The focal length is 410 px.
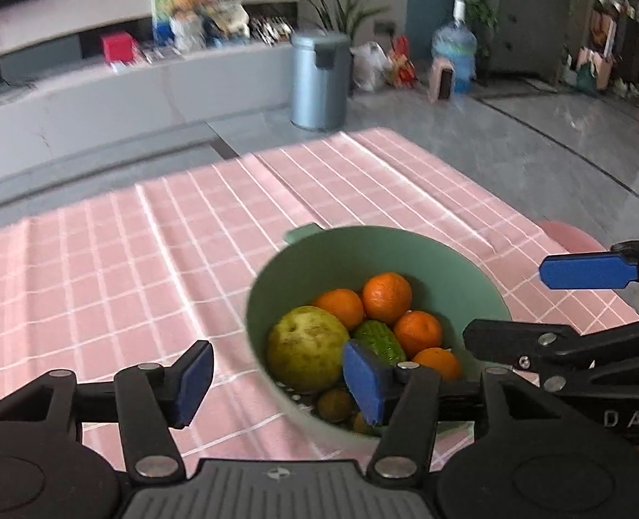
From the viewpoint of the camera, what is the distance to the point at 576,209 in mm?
1375

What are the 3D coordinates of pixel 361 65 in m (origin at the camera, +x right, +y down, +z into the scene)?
(0.240, -1.024, 1.984)

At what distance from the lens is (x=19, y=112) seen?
3.873ft

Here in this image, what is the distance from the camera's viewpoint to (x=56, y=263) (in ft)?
1.309

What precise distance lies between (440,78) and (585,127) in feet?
3.730

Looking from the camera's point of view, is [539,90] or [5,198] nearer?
[5,198]

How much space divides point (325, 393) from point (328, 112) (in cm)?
149.8

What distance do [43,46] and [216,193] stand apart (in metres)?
1.577

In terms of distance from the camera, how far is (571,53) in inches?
115.71

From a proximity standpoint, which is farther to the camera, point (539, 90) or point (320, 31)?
point (539, 90)

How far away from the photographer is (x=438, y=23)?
229.7 centimetres

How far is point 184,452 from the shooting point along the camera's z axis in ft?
0.869

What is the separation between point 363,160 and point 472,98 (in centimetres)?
197.1

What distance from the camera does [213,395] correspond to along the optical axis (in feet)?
0.993

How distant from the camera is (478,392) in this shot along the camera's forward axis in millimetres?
94

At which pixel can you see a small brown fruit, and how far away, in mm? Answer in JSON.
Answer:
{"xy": [335, 404], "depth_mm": 281}

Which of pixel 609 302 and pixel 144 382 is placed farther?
pixel 609 302

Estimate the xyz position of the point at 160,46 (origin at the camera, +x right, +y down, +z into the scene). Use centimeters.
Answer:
(-69.9, -96.4, 155.0)
